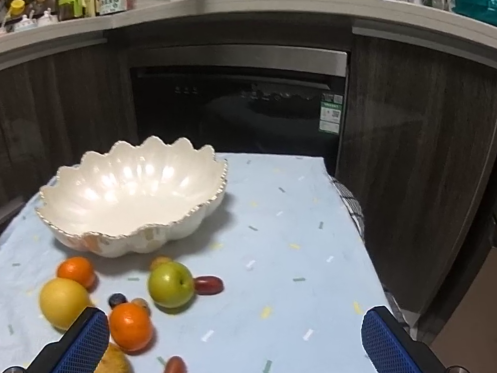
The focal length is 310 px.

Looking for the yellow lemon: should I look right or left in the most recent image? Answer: left
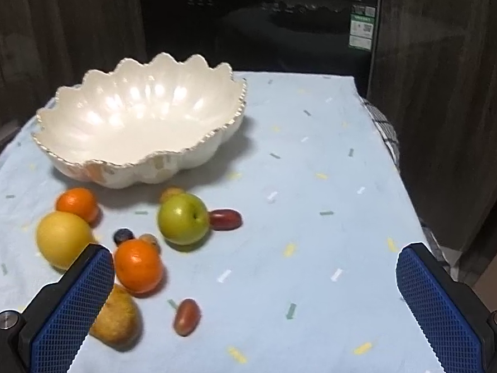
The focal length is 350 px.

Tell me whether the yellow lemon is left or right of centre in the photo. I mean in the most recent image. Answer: left
